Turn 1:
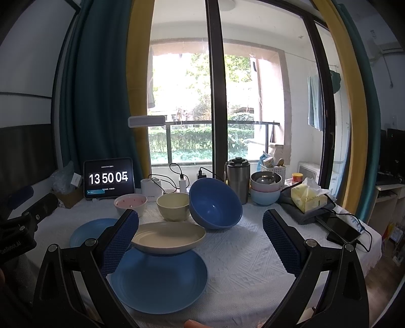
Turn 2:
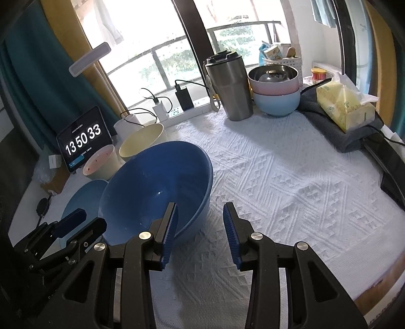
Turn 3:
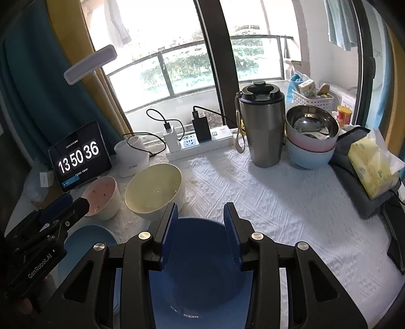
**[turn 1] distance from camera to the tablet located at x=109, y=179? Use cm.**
approx. 59.5 centimetres

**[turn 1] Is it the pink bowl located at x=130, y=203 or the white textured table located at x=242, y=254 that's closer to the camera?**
the white textured table

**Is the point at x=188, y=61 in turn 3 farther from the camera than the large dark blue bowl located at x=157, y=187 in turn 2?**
yes

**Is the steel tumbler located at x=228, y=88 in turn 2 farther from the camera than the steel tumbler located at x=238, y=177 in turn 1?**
no

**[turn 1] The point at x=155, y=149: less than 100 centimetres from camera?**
no

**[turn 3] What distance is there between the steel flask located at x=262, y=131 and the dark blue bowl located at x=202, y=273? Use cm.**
approx. 25.2 centimetres

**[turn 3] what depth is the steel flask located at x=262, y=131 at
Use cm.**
approx. 25.7 centimetres

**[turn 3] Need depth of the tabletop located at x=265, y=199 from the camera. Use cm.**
approx. 25.8 centimetres

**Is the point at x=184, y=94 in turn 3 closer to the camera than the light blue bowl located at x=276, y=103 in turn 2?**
no

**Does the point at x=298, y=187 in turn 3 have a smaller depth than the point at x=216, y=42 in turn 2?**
yes

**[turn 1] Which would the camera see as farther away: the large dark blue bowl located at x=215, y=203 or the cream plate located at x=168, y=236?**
the large dark blue bowl

